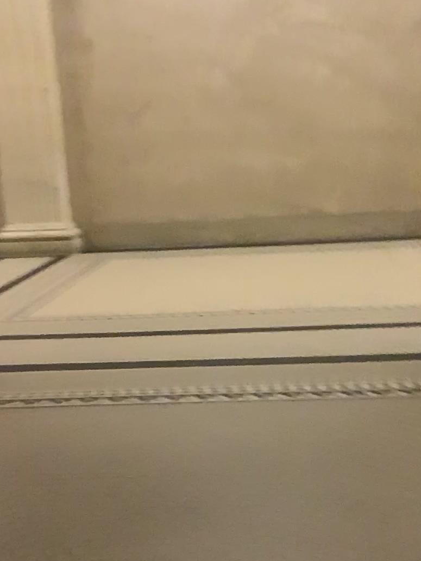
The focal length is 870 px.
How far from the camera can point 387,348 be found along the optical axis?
4.26 m

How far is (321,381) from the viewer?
150 inches

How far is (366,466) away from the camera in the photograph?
2845mm

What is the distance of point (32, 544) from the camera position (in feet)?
7.99

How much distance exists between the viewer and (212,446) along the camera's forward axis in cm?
311

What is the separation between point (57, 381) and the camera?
3.98 m

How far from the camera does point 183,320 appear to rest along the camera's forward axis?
4.83m

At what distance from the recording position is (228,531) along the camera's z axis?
8.00 feet
